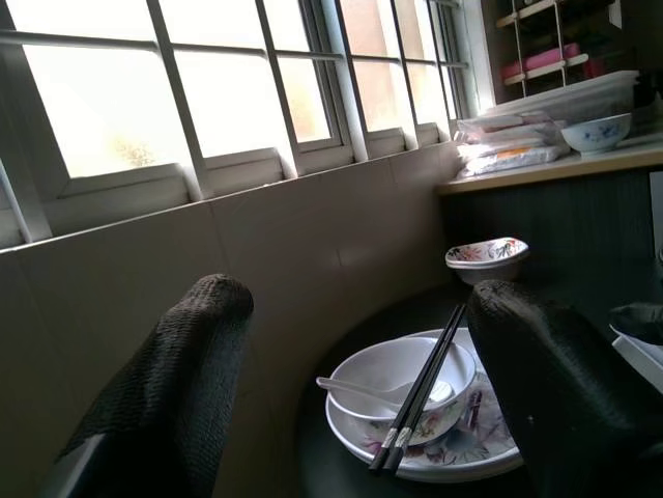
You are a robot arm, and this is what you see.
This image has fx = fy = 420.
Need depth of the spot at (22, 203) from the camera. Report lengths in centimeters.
That's 37.5 cm.

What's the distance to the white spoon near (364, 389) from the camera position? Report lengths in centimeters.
Roughly 37.6 cm from the viewpoint.

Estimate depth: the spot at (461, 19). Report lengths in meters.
Close to 1.092 m.

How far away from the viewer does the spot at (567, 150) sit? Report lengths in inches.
31.6 in, roughly.

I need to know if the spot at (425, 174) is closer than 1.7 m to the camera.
yes

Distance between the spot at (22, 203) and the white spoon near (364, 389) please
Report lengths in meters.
Roughly 0.349 m.

